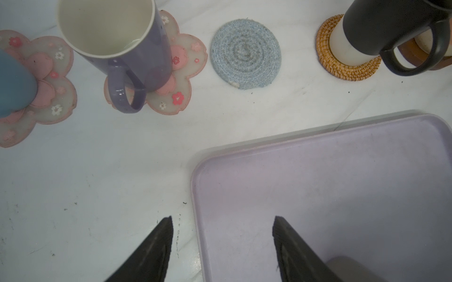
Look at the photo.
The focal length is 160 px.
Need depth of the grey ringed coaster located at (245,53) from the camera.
around 9.3 in
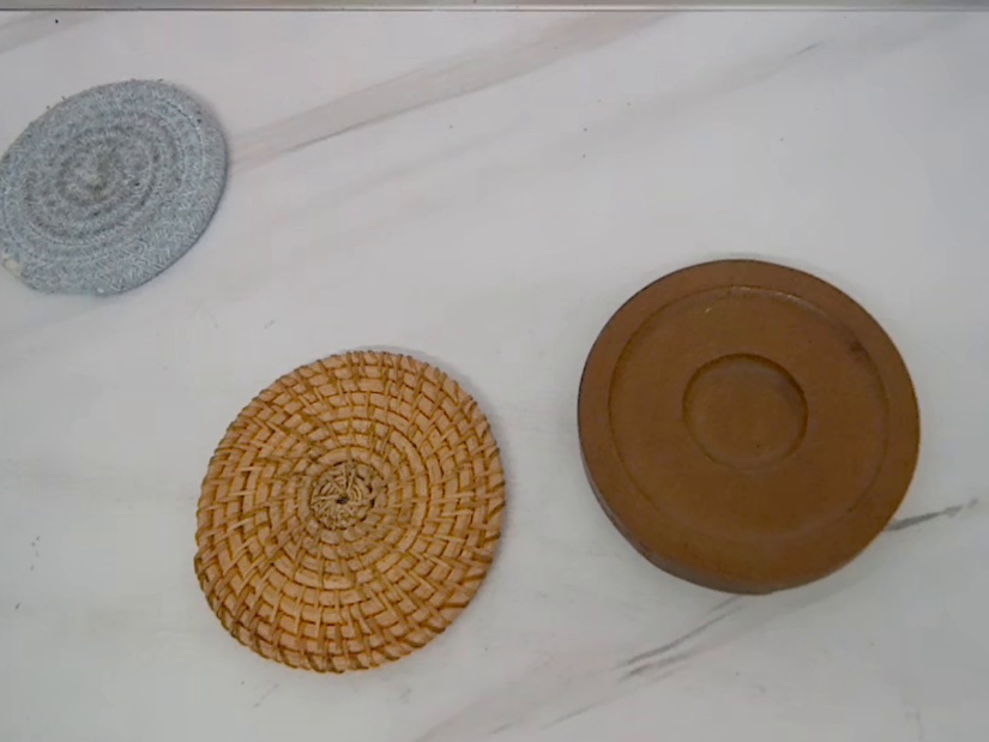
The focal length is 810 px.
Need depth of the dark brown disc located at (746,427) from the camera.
around 10.5 in
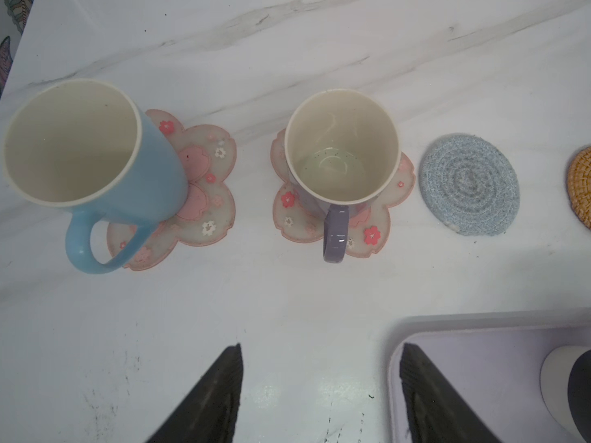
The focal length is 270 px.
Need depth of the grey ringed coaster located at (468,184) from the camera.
around 11.4 in
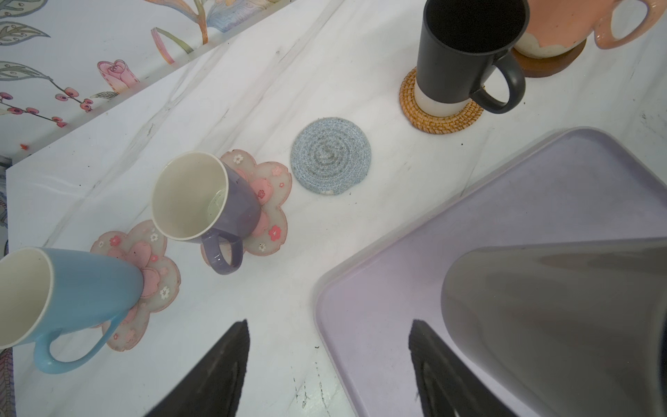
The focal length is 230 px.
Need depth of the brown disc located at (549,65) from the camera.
around 11.5 in
